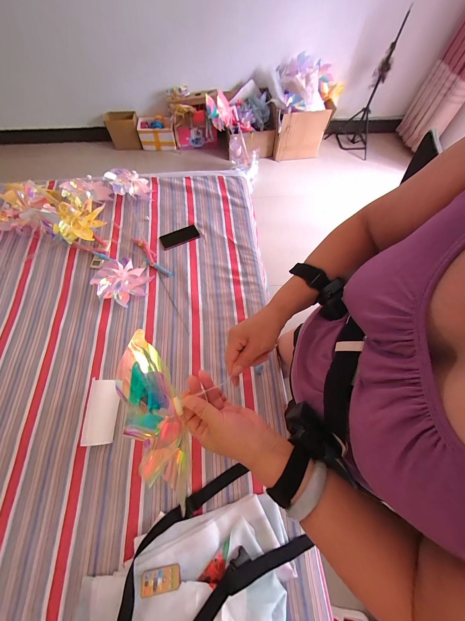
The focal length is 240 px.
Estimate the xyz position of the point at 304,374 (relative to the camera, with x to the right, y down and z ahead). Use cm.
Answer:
(10.2, 9.0, 33.3)

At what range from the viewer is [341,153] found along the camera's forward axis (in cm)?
185.1

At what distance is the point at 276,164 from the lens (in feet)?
6.01

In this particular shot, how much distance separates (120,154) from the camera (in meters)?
1.97

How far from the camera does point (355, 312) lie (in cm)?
26.6

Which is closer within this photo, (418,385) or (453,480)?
(453,480)

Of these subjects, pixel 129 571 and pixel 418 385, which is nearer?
pixel 418 385

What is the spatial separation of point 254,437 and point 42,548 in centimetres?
74.1

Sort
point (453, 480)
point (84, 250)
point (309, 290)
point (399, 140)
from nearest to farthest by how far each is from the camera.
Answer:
1. point (453, 480)
2. point (309, 290)
3. point (84, 250)
4. point (399, 140)

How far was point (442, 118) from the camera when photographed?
5.213ft

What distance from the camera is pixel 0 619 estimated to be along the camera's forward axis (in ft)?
1.74

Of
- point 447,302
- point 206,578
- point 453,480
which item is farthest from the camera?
point 206,578

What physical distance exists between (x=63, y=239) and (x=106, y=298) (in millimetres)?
326

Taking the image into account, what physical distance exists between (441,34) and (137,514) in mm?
2836

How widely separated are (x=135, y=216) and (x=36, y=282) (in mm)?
469

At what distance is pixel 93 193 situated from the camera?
1011 millimetres

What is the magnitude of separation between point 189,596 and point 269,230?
1.83 m

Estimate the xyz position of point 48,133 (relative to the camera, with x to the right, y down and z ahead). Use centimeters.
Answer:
(-138.9, -133.2, 177.4)

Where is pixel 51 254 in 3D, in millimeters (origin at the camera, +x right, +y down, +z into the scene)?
(-716, -221, 931)

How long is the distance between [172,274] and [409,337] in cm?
85.3

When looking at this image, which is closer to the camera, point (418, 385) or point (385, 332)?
point (418, 385)

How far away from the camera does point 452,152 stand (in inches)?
9.15

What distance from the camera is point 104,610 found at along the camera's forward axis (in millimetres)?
518
